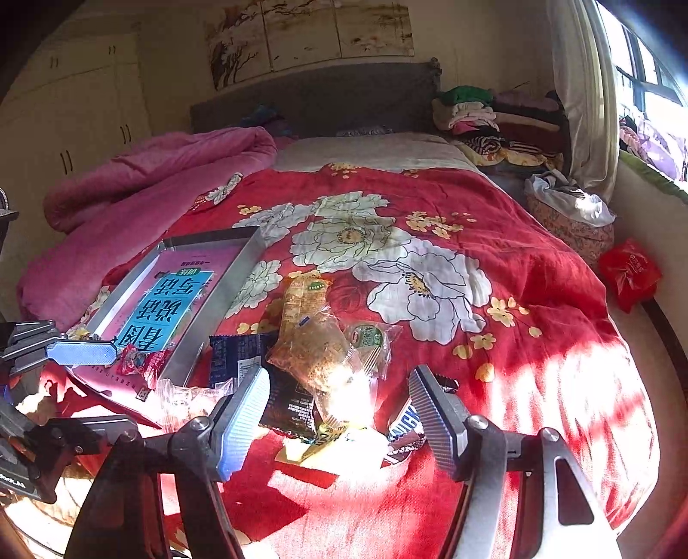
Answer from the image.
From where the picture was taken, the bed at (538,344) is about 191 millimeters away.
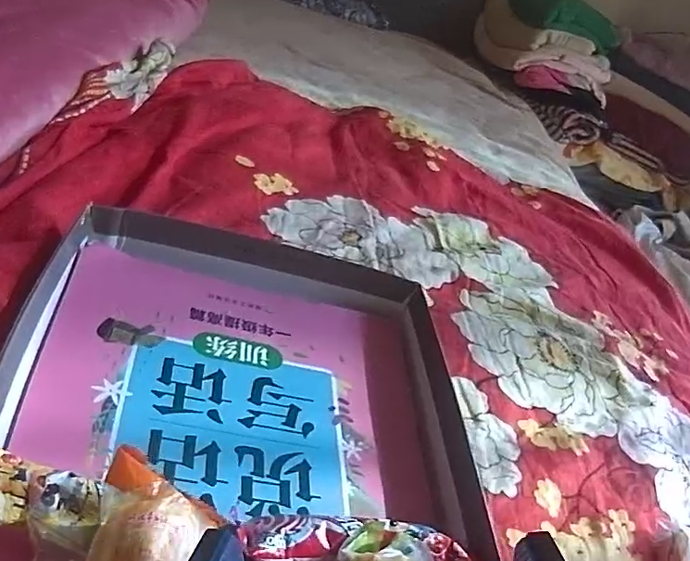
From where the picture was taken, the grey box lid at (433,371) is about 330 millimeters away.
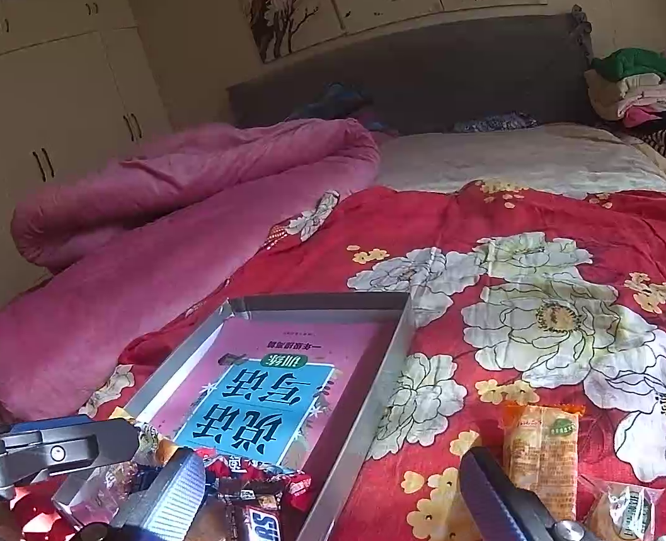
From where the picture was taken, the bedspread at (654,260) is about 334 millimeters away.
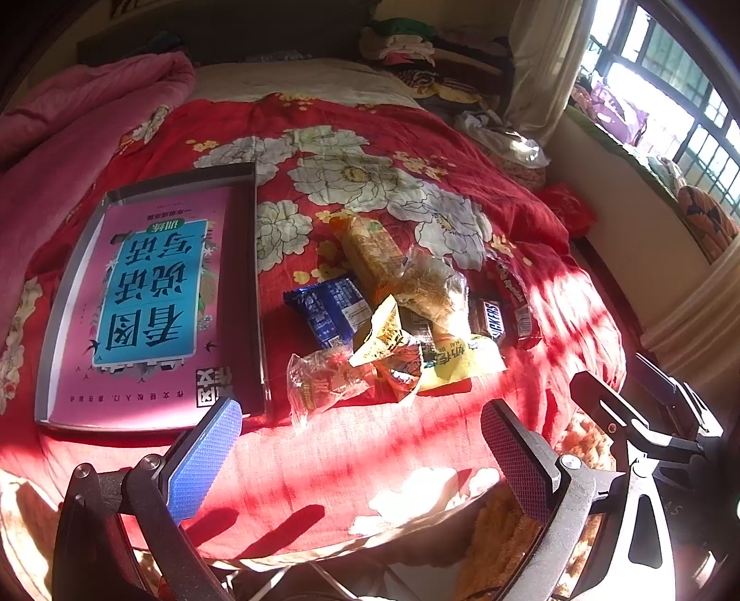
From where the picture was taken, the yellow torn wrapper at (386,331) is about 148 millimeters away.
